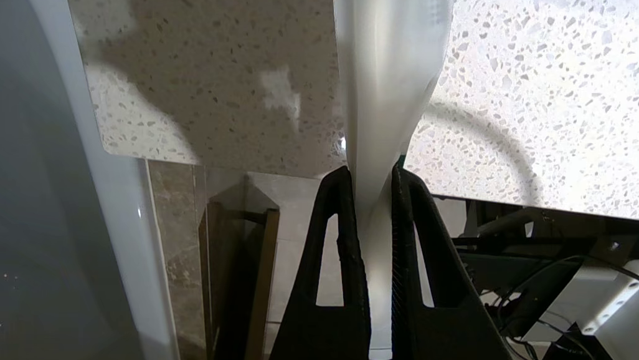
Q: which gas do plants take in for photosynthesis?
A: Carbon dioxide
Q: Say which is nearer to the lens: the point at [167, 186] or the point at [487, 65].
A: The point at [487, 65] is in front.
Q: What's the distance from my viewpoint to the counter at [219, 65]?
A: Around 8.3in.
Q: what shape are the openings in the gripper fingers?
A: Roughly triangular, tapering towards the tips
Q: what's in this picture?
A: A black two-fingered gripper pinches a translucent whitish item in front of a pale speckled surface, with a wooden item and some dark equipment with cables below it.
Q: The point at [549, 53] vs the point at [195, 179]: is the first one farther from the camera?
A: no
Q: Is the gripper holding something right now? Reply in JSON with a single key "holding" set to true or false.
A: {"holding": true}
